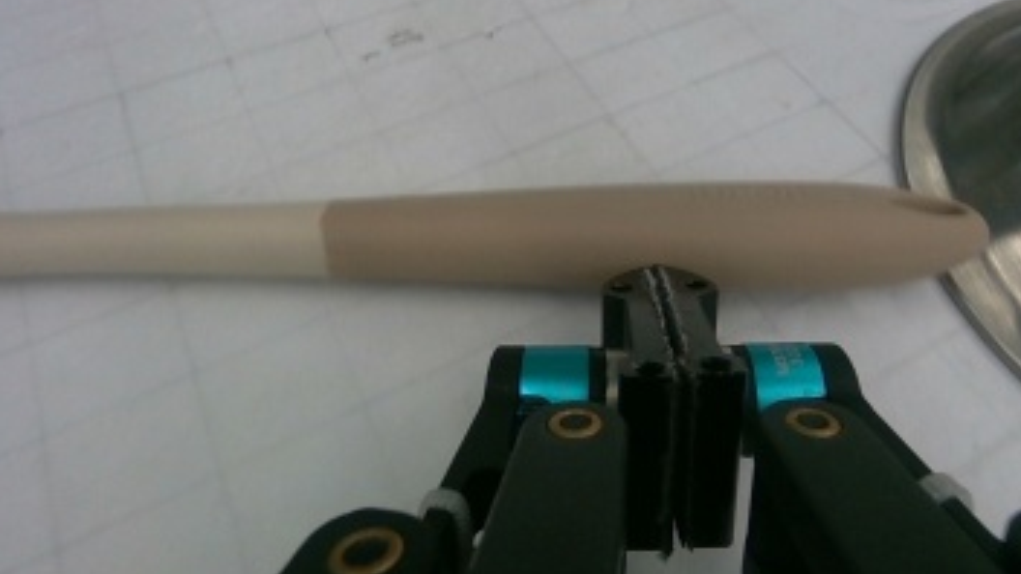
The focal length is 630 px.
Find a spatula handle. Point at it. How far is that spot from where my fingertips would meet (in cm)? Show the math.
Where the fingertips would meet: pixel (638, 348), depth ≈ 11.2 cm
Spatula handle: pixel (555, 236), depth ≈ 10.1 cm
Forward = object depth − fingertip depth = 10.1 − 11.2 = -1.1 cm
Right of the fingertips ≈ -1.4 cm
Down from the fingertips ≈ -1.9 cm
Straight-line distance = √(forward² + right² + down²) = √((-1.1)² + (-1.4)² + (-1.9)²) = 2.6 cm
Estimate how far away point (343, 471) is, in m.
0.101
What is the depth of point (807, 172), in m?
0.136
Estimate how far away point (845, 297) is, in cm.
12.1
